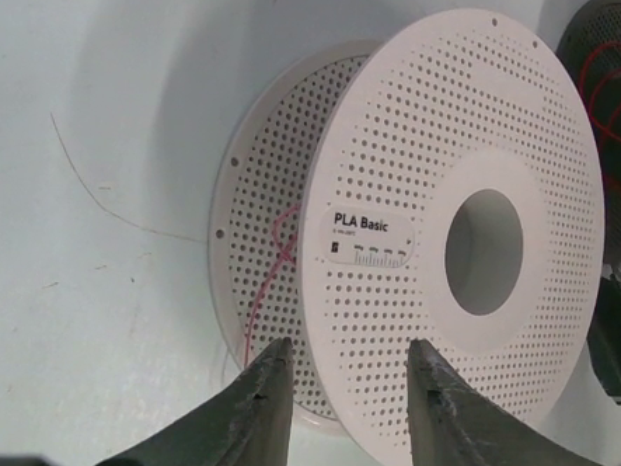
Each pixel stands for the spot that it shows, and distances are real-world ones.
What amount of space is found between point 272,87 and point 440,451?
0.677 ft

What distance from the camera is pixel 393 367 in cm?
22.4

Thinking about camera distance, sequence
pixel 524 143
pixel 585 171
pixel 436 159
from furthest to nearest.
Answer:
pixel 585 171
pixel 524 143
pixel 436 159

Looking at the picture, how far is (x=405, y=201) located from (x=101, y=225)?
0.11m

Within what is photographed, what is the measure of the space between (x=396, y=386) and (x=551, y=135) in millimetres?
142

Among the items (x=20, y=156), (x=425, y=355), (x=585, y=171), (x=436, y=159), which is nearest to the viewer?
(x=425, y=355)

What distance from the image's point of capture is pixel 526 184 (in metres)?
0.27

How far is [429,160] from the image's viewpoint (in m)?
0.23

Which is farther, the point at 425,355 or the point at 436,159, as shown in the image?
the point at 436,159

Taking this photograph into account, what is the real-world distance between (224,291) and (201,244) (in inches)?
0.88

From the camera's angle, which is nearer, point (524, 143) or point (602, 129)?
point (524, 143)

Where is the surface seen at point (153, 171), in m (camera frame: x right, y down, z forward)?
(-0.059, -0.023, 0.235)

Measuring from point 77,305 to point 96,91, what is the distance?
2.98 inches

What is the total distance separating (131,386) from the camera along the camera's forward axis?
9.19 inches

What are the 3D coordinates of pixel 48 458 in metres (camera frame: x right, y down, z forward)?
(-0.093, 0.080, 0.216)

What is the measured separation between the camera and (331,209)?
204 mm

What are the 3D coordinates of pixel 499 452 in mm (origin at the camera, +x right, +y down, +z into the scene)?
(25, 29, 75)

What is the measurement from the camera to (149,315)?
0.777 ft

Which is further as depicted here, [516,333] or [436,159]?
[516,333]

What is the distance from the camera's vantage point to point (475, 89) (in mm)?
244

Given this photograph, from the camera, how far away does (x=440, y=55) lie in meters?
0.23

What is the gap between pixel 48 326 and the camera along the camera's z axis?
0.21 meters

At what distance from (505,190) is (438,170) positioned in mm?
45
